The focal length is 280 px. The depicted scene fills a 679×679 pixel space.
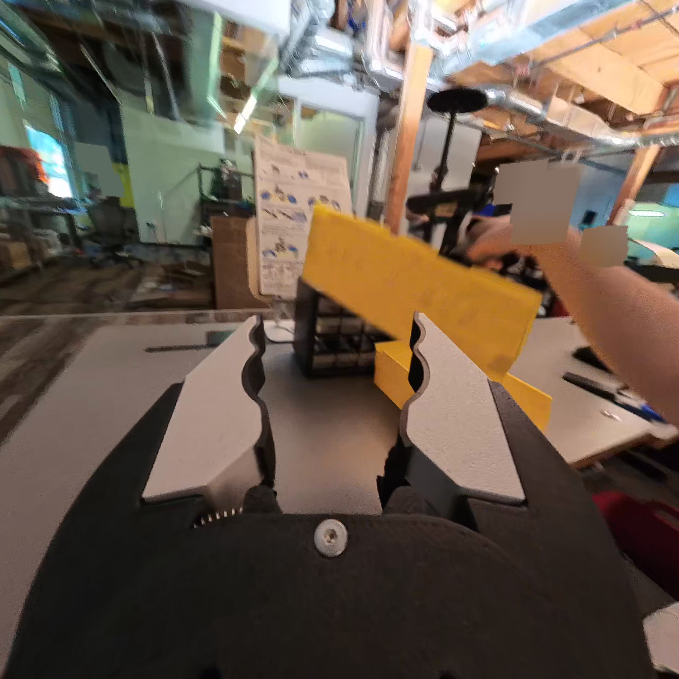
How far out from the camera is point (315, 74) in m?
3.15

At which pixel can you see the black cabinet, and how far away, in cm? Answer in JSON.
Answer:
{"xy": [331, 341], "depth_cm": 66.7}

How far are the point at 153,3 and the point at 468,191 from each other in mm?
4740

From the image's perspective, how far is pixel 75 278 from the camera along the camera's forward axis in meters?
3.62

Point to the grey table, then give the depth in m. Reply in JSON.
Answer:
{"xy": [92, 404], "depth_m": 0.504}

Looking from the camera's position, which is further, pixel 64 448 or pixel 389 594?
pixel 64 448

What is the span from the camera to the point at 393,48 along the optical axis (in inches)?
124.57

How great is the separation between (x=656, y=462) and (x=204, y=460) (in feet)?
7.47

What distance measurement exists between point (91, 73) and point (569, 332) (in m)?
7.49

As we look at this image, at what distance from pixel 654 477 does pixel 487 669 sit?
222.3 cm

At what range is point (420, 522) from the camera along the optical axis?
5.2 centimetres

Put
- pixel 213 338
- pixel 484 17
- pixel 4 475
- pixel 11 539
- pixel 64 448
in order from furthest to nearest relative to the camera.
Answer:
1. pixel 484 17
2. pixel 213 338
3. pixel 64 448
4. pixel 4 475
5. pixel 11 539

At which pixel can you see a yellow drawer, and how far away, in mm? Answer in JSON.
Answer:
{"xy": [404, 280], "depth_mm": 313}

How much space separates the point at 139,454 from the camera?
69 mm

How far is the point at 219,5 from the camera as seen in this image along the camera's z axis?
6.890 feet

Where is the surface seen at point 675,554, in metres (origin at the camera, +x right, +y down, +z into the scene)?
(1.089, 0.697, 0.924)

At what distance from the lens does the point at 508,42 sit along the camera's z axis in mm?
2393

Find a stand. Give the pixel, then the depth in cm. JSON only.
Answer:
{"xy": [290, 206], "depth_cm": 79.1}

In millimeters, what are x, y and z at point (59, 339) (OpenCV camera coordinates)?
(-2111, -1, 2146)

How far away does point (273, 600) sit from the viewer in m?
0.04

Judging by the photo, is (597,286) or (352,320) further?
(352,320)
